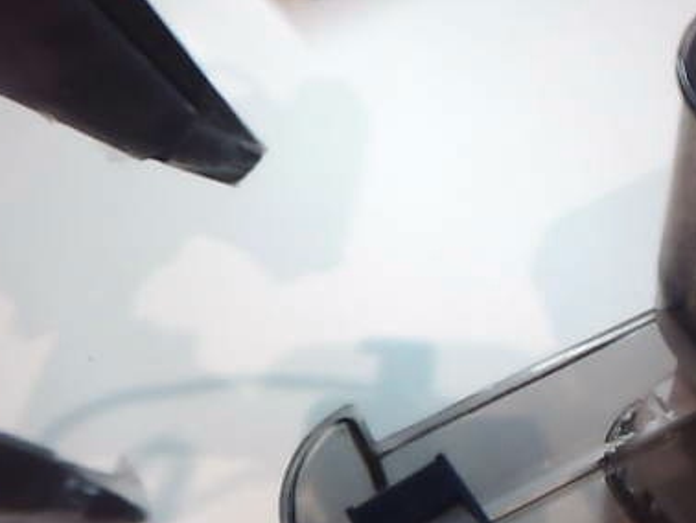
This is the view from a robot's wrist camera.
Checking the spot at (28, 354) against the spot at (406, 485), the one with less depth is the spot at (406, 485).
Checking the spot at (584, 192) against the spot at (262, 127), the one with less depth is the spot at (584, 192).
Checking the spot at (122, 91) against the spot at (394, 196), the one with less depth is the spot at (122, 91).
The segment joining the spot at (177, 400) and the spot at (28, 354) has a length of 5.8 centimetres.
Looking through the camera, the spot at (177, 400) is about 26.0 centimetres away.
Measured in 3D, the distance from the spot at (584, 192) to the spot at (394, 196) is 6.5 centimetres.
